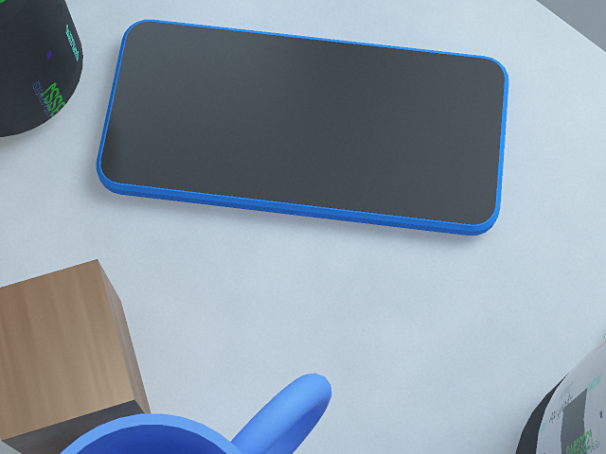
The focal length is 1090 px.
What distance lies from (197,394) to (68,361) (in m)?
0.060

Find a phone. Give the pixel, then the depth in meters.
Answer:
(307, 127), 0.414 meters

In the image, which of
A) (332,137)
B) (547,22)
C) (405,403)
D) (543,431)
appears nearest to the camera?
(543,431)

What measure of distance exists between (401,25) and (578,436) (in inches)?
8.14

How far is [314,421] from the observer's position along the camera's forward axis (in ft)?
1.147

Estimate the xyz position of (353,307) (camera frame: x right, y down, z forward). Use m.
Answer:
(0.018, 0.029, 0.398)

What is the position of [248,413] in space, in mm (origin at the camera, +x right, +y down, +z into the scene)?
(-19, 66, 385)

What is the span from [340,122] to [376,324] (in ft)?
0.258

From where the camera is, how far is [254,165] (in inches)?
16.09

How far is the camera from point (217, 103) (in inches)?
16.45

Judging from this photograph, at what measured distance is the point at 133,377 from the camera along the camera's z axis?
0.355 m

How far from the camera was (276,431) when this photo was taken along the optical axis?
0.309 meters

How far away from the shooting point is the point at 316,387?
321 millimetres

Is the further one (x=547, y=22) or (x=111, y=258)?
(x=547, y=22)

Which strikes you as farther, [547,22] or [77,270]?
[547,22]

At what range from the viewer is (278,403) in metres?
0.312

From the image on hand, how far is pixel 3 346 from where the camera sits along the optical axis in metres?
0.344

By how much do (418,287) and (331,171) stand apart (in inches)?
2.11
